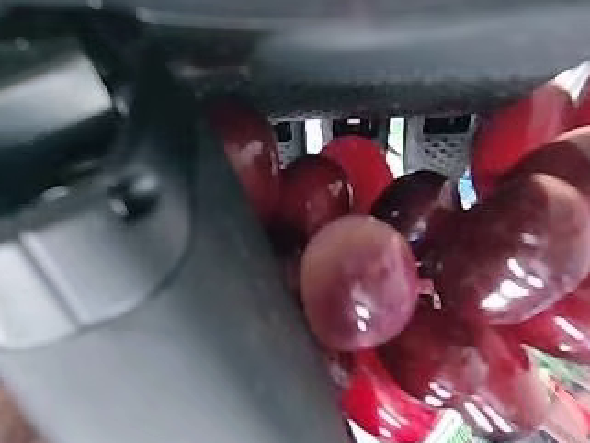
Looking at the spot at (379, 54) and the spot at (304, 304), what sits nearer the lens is the spot at (379, 54).
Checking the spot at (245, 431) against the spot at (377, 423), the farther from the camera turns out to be the spot at (377, 423).
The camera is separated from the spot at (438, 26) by 0.064 m.
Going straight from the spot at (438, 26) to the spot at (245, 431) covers 0.055 m.
